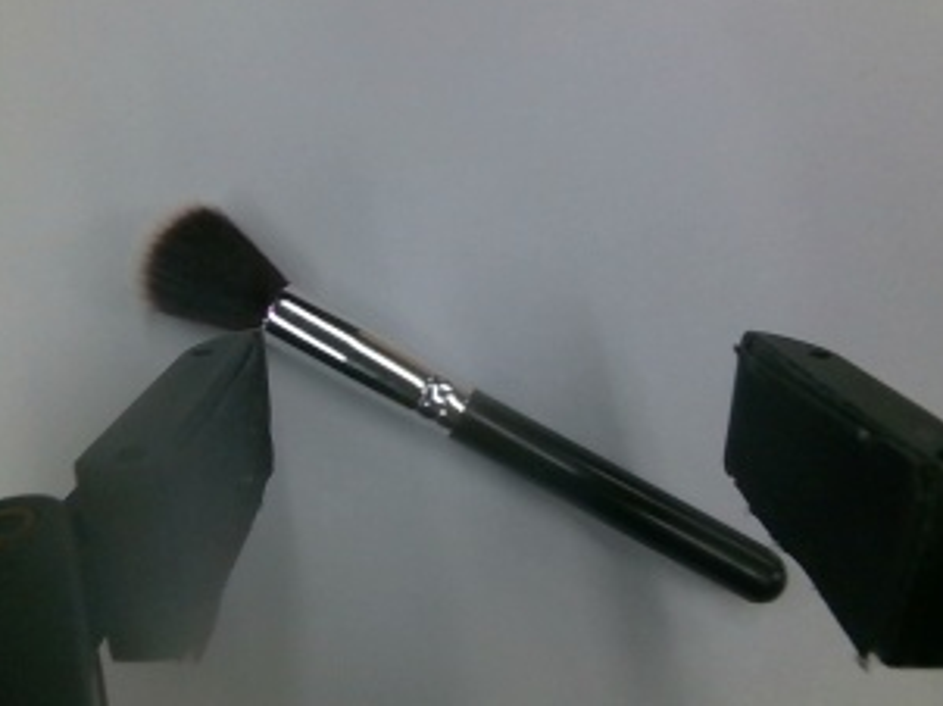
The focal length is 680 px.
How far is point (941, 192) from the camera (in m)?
0.150
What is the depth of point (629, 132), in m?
0.155
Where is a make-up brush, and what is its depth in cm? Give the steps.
Position in the image: (513, 432)
Endpoints: (153, 244), (769, 547)
Size in pixels = sqrt((769 - 153)**2 + (547 - 244)**2) = 686 px
Physical size ~ 14.1 cm
Depth = focal length * physical size / size in pixels = 680 * 14.1 / 686 = 14.0 cm
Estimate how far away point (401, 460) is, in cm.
14.9
